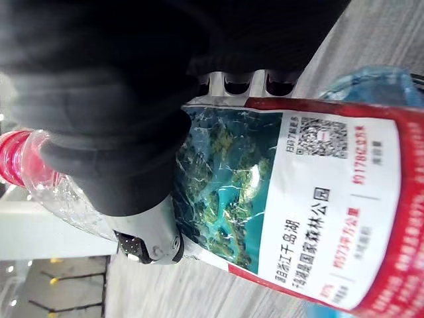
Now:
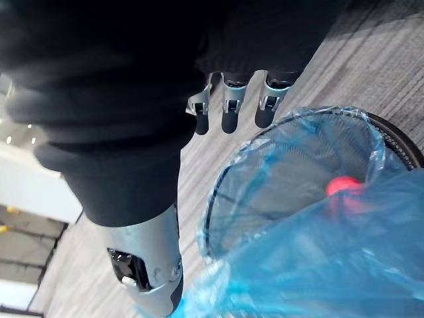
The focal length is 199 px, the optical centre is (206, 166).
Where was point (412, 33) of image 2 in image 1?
out of view
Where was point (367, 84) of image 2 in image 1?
[371, 28]
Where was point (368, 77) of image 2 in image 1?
[370, 20]
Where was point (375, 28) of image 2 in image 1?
out of view
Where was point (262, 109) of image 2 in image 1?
moved
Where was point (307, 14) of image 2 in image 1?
on the gripper
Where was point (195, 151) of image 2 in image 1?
hidden
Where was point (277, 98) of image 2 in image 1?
moved
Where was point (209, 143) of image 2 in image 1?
hidden
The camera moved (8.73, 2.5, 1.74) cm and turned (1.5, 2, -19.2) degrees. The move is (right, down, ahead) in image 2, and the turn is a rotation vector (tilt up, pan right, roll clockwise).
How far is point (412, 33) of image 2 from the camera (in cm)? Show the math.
Same point in image 1: out of view, so can't triangulate
Estimated depth ≈ 47.4 cm
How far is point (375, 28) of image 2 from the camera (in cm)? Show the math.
Same point in image 1: out of view, so can't triangulate
Estimated depth ≈ 56.9 cm
